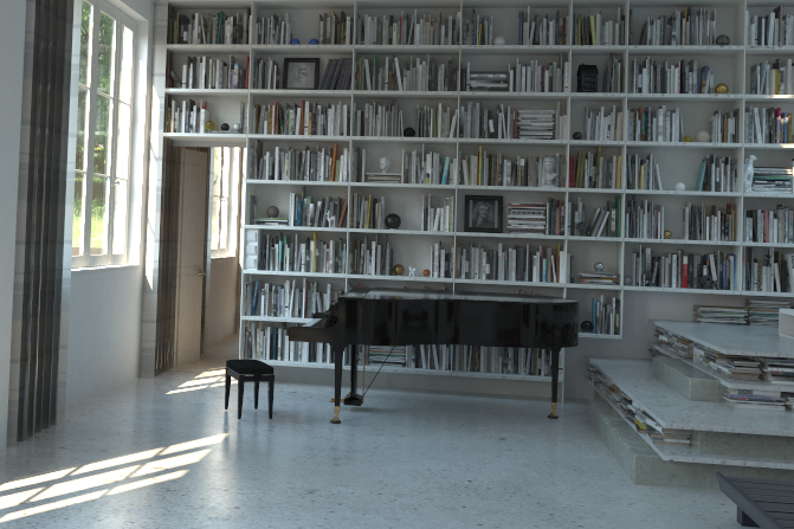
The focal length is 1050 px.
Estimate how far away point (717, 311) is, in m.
8.005
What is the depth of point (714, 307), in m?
8.006
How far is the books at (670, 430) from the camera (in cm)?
562.8
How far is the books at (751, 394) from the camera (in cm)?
592.5
